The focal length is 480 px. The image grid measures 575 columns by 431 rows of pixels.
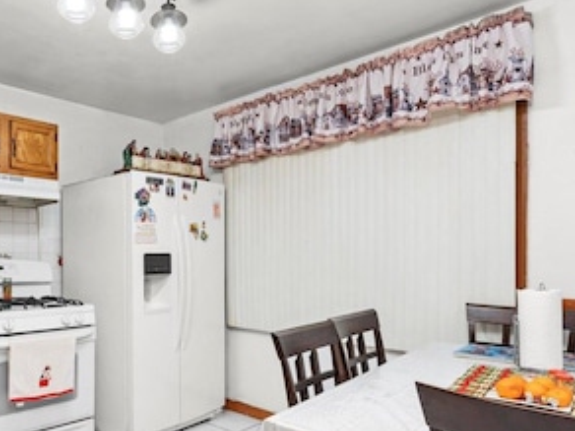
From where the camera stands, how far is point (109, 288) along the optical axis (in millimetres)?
2942

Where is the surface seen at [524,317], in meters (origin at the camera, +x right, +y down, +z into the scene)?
(0.74, 0.36, 1.87)

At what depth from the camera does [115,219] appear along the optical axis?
115 inches

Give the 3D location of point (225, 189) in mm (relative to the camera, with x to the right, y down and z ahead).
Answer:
(-521, -189, 3737)

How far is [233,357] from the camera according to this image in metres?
3.70

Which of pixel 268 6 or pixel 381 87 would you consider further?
pixel 381 87

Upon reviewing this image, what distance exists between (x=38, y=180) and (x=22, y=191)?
0.16 metres

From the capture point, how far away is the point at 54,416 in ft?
7.95

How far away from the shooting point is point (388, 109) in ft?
9.91

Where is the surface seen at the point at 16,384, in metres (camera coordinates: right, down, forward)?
(-1.42, 0.89, 2.20)

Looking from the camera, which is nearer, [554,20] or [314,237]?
[554,20]

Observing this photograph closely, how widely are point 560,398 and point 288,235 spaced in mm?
2092

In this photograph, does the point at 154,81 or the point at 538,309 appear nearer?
the point at 538,309

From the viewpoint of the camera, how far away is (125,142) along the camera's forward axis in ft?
13.1

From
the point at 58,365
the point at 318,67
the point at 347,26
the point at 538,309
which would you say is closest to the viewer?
the point at 538,309

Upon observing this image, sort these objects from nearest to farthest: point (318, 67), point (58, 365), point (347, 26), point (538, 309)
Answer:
point (538, 309)
point (58, 365)
point (347, 26)
point (318, 67)

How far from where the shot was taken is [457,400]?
36.4 inches

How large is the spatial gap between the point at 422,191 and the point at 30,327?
7.52 ft

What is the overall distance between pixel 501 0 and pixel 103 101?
2553 mm

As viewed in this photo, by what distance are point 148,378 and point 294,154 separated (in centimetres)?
178

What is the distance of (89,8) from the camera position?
5.55 ft

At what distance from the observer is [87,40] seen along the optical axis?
259 cm

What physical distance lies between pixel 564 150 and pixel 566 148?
0.01 metres
